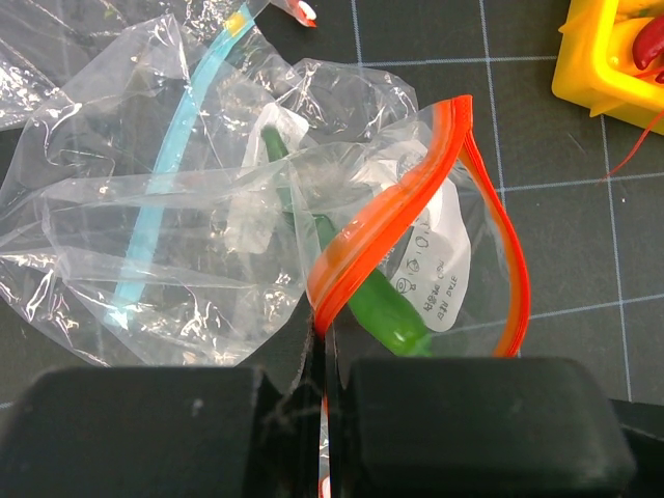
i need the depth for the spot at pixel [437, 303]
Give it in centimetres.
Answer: 23cm
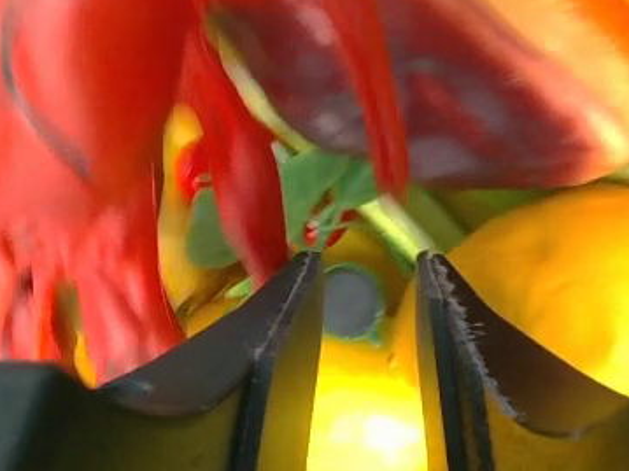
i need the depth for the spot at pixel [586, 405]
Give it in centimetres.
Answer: 7cm
